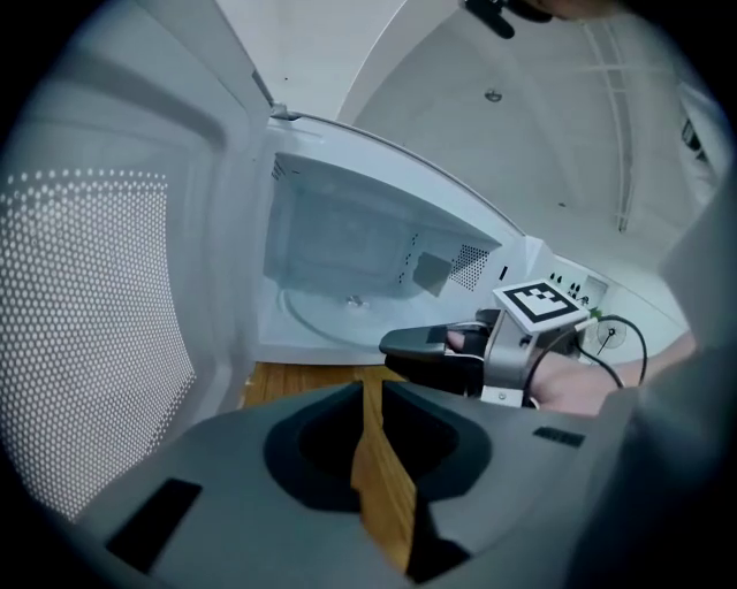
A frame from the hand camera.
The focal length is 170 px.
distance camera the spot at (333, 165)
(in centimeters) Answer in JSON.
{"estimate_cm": 11.1}
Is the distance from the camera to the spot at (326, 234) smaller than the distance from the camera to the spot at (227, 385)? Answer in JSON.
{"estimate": false}
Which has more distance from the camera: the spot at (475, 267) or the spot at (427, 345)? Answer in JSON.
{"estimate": "spot at (475, 267)"}
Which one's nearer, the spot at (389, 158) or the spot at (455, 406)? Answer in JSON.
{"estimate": "spot at (455, 406)"}
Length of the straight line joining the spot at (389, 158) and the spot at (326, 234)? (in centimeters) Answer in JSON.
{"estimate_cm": 26.8}
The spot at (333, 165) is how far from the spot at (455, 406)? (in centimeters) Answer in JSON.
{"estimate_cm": 16.7}
